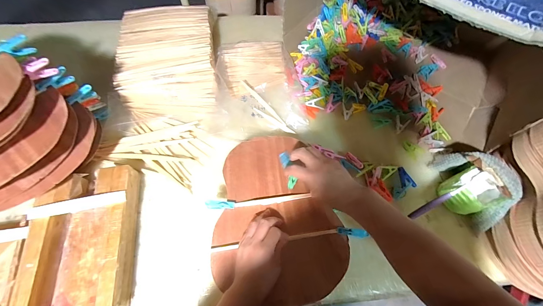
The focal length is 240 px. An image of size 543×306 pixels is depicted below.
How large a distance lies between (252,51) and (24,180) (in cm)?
57.5

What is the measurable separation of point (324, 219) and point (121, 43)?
26.49 inches

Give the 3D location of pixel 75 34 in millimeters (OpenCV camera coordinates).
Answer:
(-624, -376, 763)

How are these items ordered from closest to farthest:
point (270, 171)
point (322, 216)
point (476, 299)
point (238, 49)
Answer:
point (476, 299) → point (322, 216) → point (270, 171) → point (238, 49)

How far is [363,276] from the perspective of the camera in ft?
1.58

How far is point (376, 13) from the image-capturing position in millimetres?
797

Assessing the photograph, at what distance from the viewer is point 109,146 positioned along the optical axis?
0.59 meters

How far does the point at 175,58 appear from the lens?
0.64 meters

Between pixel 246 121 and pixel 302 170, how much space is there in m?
0.27

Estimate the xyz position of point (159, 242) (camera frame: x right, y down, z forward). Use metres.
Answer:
(-0.233, 0.187, 0.498)

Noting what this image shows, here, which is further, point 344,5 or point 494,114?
point 344,5

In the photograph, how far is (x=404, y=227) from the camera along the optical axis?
337mm

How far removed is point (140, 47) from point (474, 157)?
2.749 feet

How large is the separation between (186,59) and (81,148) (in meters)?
0.33

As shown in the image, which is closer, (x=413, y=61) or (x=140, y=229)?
(x=140, y=229)

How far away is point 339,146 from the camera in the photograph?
612mm

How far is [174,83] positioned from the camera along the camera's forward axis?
61.3 centimetres

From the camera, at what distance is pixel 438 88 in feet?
2.31

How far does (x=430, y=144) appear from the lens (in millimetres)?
609

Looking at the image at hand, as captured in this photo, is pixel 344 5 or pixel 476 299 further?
pixel 344 5

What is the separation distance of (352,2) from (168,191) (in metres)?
0.79

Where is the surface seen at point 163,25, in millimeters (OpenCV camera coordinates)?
(-306, -357, 674)

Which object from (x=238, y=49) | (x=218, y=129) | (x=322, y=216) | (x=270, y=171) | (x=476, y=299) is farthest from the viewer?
(x=238, y=49)
